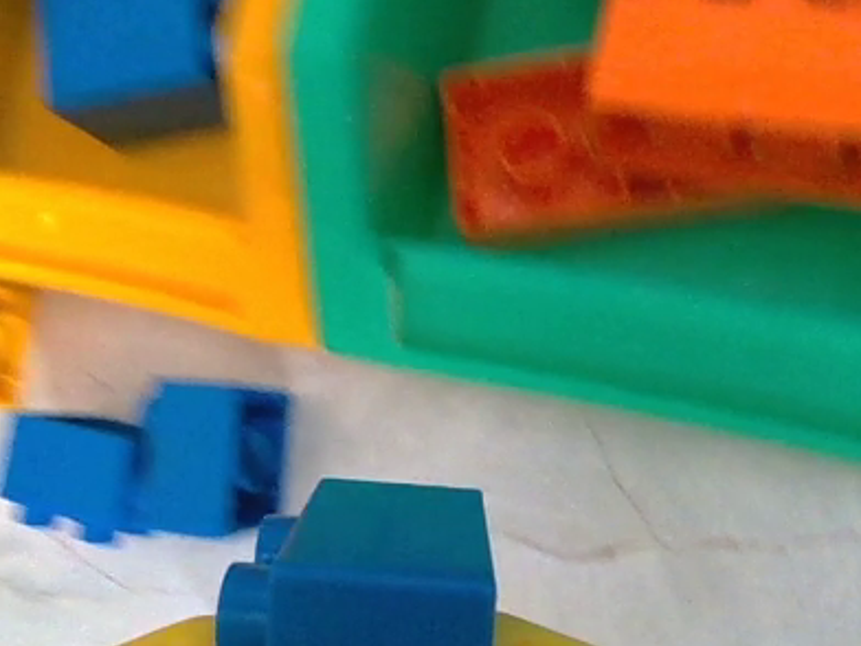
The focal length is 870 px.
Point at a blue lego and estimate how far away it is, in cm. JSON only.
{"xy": [359, 609], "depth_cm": 7.0}
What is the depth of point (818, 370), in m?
0.129
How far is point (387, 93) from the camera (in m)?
0.138
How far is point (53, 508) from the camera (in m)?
0.184
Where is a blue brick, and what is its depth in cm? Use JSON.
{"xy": [214, 438], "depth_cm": 17.4}
